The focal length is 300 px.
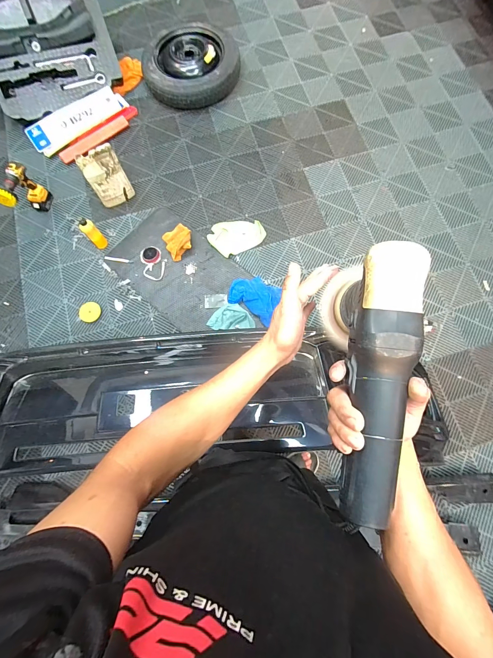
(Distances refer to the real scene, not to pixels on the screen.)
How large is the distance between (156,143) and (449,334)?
1803 mm

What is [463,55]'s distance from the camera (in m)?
1.770

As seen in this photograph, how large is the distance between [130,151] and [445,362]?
1.912 m

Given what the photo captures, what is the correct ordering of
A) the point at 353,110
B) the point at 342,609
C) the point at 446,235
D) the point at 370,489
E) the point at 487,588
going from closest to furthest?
the point at 342,609 → the point at 370,489 → the point at 487,588 → the point at 446,235 → the point at 353,110

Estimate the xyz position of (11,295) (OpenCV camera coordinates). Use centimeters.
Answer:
(-116.4, -16.7, 148.5)

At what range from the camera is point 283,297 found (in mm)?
370

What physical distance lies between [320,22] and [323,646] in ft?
8.774

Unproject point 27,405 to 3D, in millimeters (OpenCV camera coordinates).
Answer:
(-710, 248, 974)

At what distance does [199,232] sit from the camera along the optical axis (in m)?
1.519

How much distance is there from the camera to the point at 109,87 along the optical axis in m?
1.608

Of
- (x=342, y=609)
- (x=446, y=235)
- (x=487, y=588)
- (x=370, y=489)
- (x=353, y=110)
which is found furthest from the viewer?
(x=353, y=110)

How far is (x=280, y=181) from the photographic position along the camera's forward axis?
1.626 metres

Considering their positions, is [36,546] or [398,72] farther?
[398,72]

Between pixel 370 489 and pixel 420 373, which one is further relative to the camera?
pixel 420 373

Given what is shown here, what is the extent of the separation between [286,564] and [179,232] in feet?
4.573

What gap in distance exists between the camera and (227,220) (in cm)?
154.9

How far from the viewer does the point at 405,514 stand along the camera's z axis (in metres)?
0.338

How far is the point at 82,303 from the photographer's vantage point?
143.8 cm

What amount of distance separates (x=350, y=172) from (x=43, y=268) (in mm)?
1669

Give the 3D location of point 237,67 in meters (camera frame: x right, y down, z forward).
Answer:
(-0.050, -1.396, 1.603)

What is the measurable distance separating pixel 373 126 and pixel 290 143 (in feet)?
1.620

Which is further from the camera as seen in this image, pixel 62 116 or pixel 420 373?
pixel 62 116

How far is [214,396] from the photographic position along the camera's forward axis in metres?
0.363
